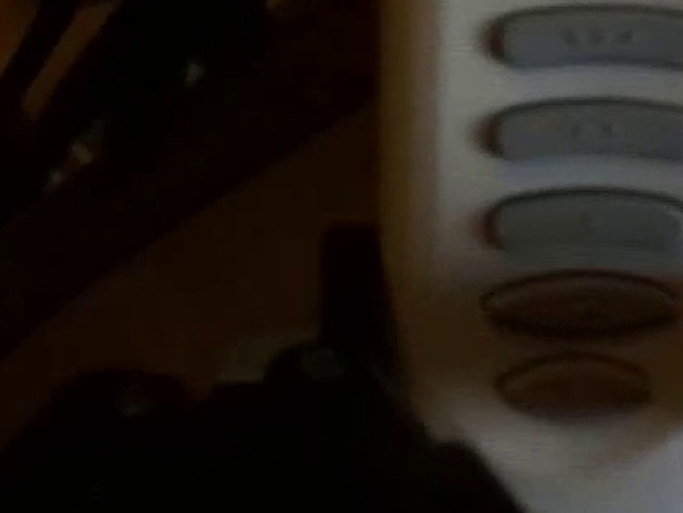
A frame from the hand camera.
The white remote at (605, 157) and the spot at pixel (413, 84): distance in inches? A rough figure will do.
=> 1in.
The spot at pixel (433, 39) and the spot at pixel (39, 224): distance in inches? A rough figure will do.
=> 5in.
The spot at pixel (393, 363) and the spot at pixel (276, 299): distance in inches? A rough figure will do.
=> 4in.
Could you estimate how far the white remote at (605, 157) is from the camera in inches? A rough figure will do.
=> 6in.
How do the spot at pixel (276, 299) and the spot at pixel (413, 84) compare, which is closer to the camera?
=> The spot at pixel (413, 84).
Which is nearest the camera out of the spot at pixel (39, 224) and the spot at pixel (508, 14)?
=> The spot at pixel (508, 14).
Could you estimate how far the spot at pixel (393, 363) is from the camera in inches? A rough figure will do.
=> 6in.
